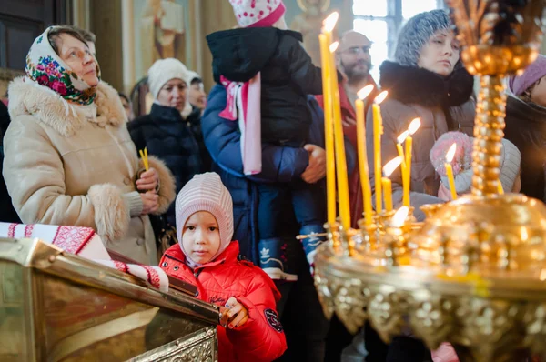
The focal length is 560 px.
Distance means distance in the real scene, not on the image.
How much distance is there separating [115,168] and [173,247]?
28.2 inches

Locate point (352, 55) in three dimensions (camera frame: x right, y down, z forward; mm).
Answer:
(409, -643, 2861)

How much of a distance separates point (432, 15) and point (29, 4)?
208cm

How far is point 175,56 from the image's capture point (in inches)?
127

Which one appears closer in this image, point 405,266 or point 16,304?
point 405,266

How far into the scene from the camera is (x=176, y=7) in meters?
3.24

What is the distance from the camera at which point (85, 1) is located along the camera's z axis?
317cm

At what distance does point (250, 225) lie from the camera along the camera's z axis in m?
2.74

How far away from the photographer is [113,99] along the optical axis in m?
2.49

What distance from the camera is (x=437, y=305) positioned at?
57 centimetres

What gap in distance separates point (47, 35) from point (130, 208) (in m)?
0.77

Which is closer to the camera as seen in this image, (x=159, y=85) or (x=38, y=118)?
(x=38, y=118)

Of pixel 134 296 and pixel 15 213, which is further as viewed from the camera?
pixel 15 213

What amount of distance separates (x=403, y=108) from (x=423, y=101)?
0.32 ft

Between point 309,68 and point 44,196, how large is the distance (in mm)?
1383

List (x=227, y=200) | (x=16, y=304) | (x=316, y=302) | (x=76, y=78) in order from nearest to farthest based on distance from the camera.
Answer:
(x=16, y=304) → (x=227, y=200) → (x=76, y=78) → (x=316, y=302)

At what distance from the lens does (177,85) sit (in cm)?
309

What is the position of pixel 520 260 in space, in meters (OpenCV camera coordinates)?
(0.27, 0.09, 0.61)

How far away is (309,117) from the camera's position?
2.78 m

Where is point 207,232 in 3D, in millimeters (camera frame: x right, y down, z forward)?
(-210, 163, 1768)

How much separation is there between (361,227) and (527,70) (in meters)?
1.84

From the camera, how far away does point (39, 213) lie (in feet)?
6.91

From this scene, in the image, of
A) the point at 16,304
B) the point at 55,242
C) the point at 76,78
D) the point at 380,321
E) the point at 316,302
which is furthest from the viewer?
the point at 316,302
